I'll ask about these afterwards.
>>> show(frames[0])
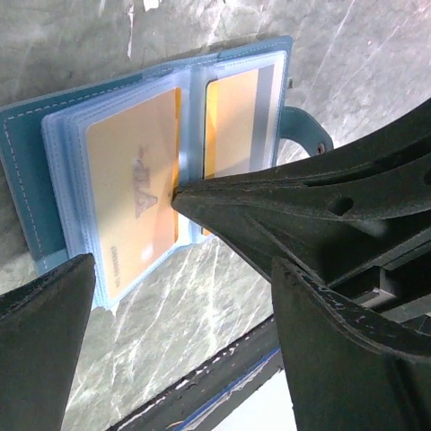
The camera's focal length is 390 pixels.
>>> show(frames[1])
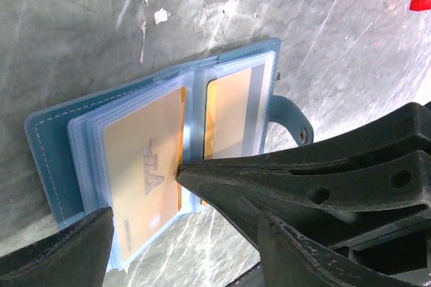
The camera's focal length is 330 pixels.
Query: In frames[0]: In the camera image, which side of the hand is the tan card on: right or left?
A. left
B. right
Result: A
